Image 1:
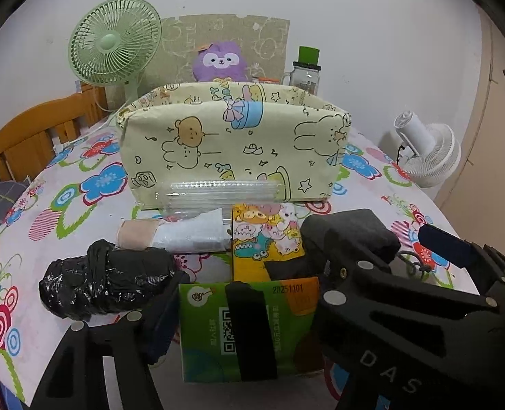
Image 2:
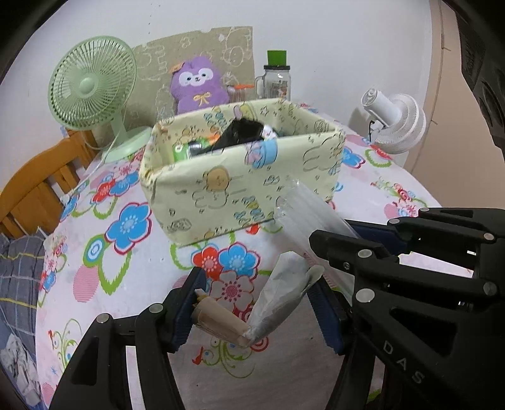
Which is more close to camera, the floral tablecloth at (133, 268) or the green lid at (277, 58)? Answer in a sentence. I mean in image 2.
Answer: For the floral tablecloth at (133, 268) versus the green lid at (277, 58), closer to the camera is the floral tablecloth.
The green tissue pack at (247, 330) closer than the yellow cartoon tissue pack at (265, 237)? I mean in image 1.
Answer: yes
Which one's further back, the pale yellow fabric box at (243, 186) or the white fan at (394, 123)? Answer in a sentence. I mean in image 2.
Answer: Looking at the pale yellow fabric box at (243, 186) and the white fan at (394, 123), the one further back is the white fan.
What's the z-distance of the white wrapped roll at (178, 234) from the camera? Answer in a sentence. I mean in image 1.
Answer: In camera coordinates, the white wrapped roll at (178, 234) has a depth of 5.9 inches.
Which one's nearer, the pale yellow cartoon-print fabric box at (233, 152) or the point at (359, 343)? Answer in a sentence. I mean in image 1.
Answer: Looking at the pale yellow cartoon-print fabric box at (233, 152) and the point at (359, 343), the camera sits closer to the point at (359, 343).
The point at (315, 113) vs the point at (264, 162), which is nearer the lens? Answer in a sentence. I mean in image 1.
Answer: Depth-wise, of the point at (315, 113) and the point at (264, 162), the nearer is the point at (315, 113).
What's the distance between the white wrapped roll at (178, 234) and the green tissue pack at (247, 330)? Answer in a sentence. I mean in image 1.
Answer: Taking depth into account, the white wrapped roll at (178, 234) and the green tissue pack at (247, 330) are 3.6 inches apart.
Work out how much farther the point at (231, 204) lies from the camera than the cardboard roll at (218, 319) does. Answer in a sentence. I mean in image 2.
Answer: The point at (231, 204) sits deeper in the scene than the cardboard roll at (218, 319), by 3.7 inches.
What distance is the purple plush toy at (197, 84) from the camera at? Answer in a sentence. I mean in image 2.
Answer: The purple plush toy at (197, 84) has a depth from the camera of 15.0 inches.
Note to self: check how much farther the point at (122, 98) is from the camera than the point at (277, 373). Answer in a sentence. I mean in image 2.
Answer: The additional distance from the camera to the point at (122, 98), beyond the point at (277, 373), is 6.3 inches.
